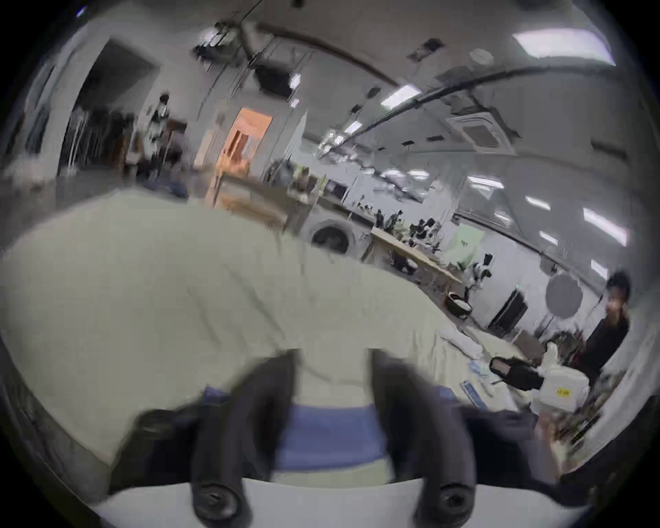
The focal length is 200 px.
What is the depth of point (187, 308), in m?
0.34
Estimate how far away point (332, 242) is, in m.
1.80
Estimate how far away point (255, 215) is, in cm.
169.0
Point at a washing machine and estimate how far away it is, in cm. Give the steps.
Position in the image: (333, 228)
Endpoints: (307, 216), (368, 243)
Size in pixels = √((368 - 307)² + (243 - 216)²) = 67 px
Physical size ≈ 62.6 cm
Distance from the camera = focal length · physical size / size in pixels = 200 · 62.6 / 67 = 186.9 cm
